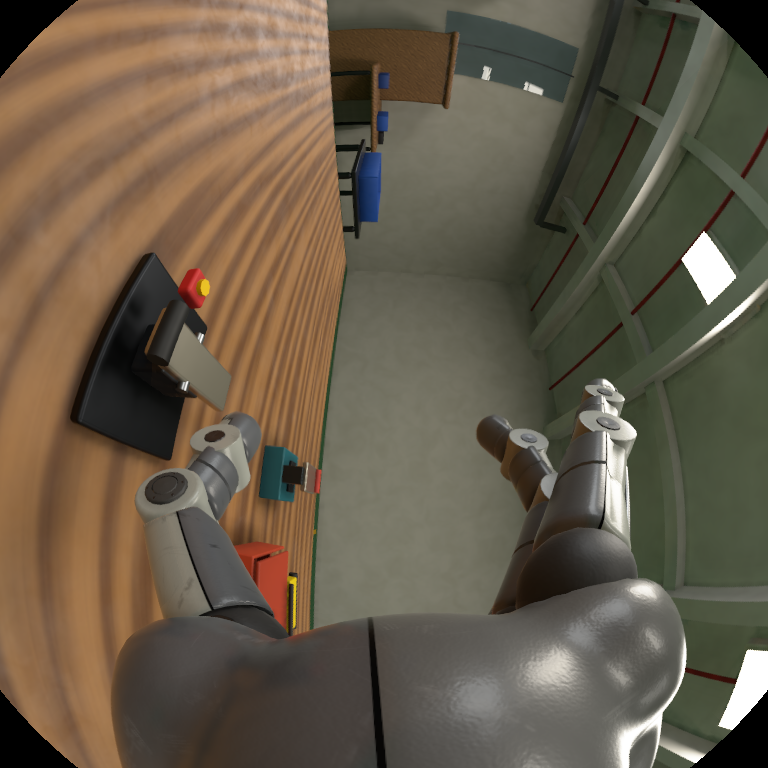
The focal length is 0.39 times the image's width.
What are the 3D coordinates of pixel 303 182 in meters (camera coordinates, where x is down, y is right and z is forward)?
(-0.445, -0.178, 0.532)

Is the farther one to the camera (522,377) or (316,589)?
(522,377)

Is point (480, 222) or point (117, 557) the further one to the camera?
point (480, 222)

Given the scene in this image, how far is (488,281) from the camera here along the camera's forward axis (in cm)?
669.5

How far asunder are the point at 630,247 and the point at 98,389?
512.7cm

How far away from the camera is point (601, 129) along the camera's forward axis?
2.684 meters

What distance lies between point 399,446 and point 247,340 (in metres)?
4.786

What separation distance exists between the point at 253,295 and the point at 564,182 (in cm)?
621.7

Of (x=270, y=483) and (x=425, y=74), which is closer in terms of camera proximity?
(x=270, y=483)

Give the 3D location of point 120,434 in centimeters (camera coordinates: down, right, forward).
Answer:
(3.5, -18.3, 14.6)

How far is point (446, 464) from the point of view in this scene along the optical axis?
4.892m

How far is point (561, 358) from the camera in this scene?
16.929 ft

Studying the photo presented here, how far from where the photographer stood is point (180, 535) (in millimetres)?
63

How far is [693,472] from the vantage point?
190.0 centimetres

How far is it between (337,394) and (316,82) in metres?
5.082

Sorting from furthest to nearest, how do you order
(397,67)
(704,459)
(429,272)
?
(429,272), (397,67), (704,459)

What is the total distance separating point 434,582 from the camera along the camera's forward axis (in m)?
4.045

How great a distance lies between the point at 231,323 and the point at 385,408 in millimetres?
4991

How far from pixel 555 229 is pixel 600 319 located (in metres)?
2.110

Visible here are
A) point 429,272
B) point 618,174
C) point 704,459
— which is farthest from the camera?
point 429,272

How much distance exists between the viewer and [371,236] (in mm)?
5735

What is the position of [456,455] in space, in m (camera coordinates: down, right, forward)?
(1.247, 1.265, 4.959)

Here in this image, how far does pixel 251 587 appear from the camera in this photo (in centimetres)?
6.0
